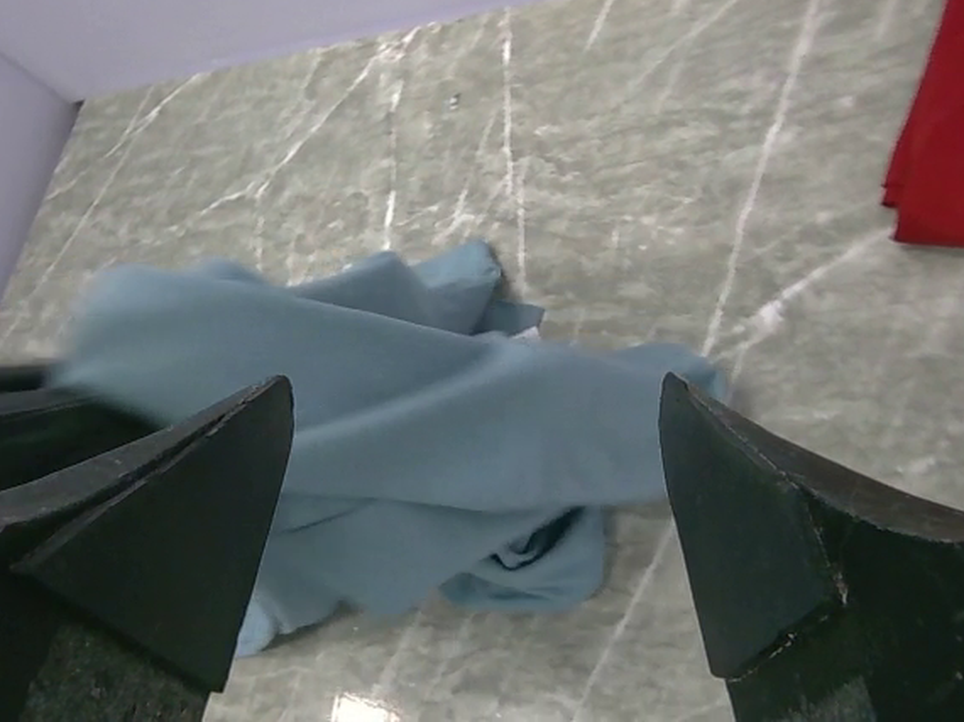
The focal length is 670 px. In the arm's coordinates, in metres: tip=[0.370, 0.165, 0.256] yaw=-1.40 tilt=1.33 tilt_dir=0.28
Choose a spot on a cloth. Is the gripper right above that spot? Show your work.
Cloth: at (953, 185)
Going straight down, the gripper lands at: (673, 522)
Error right in the picture: about 0.160 m
Error up in the picture: about 0.151 m
Picture right, in the arm's axes = (cos(yaw), sin(yaw)) = (cos(-1.40), sin(-1.40)) = (0.170, -0.985)
Picture up, in the arm's axes = (-sin(yaw), cos(yaw)) = (0.985, 0.170)
Move = error right * picture right + error up * picture up = 0.160 * (0.170, -0.985) + 0.151 * (0.985, 0.170) = (0.176, -0.132) m
Target = tip + move = (0.370, 0.165) + (0.176, -0.132) = (0.546, 0.033) m
Length of the move = sqrt(0.176^2 + (-0.132)^2) = 0.220 m
Lined up (within 0.02 m)? 0.220 >= 0.02, so no
